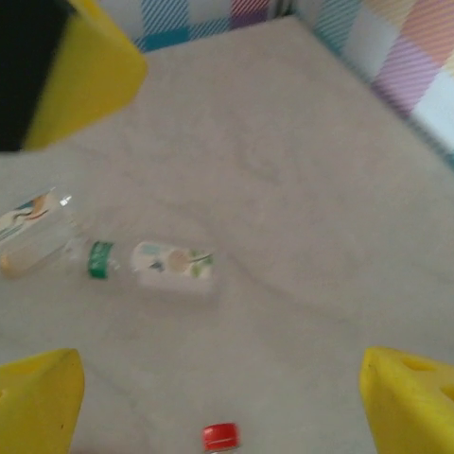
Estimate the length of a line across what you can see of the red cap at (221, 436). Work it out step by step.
Actual span ≈ 3.0 cm
Opposite edges: (202, 439), (239, 434)
Apparent span = √((239 - 202)² + (439 - 434)²) = 37 px
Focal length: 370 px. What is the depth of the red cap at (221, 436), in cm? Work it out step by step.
Distance from the camera = focal length × actual span / apparent span = 370 × 3.0 / 37 = 30.0 cm
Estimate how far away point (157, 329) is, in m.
0.38
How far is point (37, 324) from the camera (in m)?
0.38
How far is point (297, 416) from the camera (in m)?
0.35
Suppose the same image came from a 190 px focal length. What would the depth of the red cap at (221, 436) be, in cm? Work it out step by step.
Distance from the camera = focal length × actual span / apparent span = 190 × 3.0 / 37 = 15.4 cm
